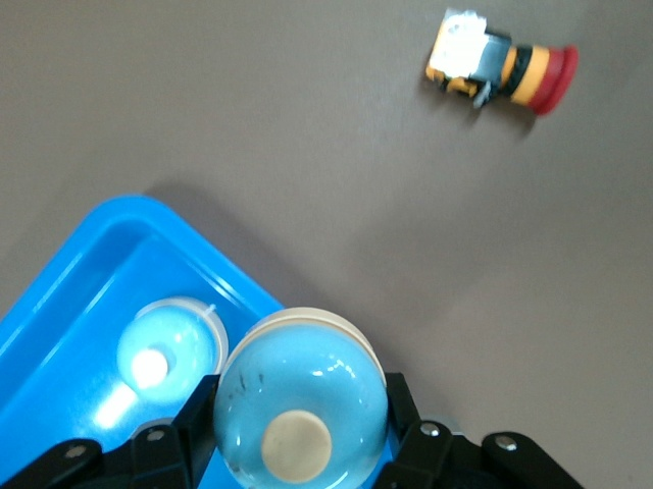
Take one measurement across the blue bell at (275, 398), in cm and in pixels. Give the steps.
Physical size ~ 5.5 cm
Edges: (215, 398), (387, 398)
Size in the image = 387 - 215 = 172 px
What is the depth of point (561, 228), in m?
0.250
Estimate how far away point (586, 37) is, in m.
0.243
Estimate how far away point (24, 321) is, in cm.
22.8
